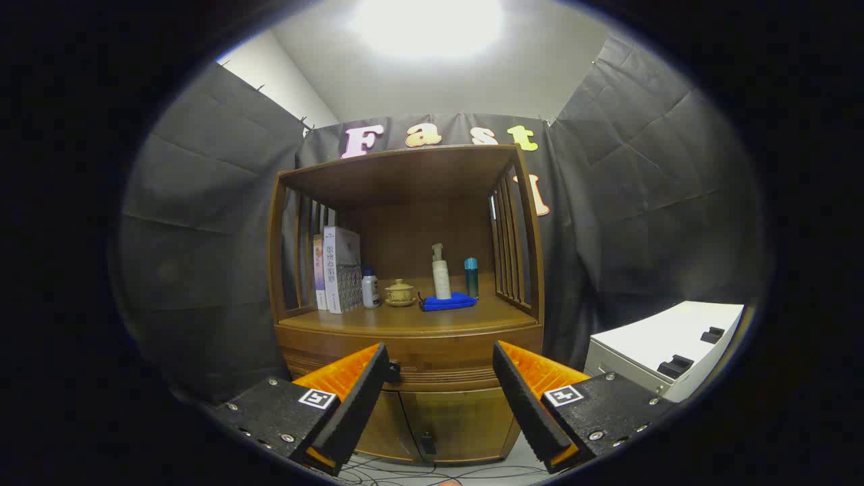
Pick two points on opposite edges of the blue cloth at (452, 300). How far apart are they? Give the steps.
Real size ≈ 12.9 cm
Endpoints: (420, 304), (472, 298)
Apparent size = √((472 − 420)² + (304 − 298)²) = 52 px
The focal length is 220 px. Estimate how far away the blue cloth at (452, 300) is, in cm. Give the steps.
Depth = focal length × real size ÷ apparent size = 220 × 12.9 ÷ 52 = 54.6 cm
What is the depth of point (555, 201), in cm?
116.5
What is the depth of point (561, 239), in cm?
113.8
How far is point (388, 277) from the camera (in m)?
0.699
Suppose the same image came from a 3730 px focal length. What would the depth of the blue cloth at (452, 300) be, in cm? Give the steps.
Depth = focal length × real size ÷ apparent size = 3730 × 12.9 ÷ 52 = 925.3 cm
